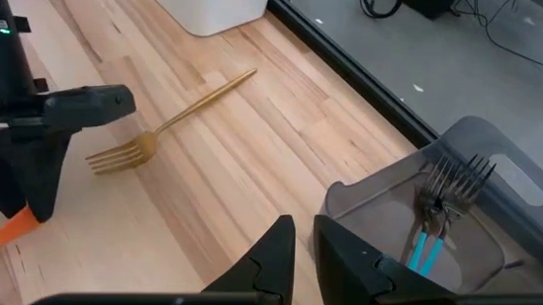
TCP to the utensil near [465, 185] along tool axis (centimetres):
18.8
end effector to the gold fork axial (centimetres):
18.5
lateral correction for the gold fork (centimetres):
left by 15.4
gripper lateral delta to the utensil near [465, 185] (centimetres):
right by 17.0
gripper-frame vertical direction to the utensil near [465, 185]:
down
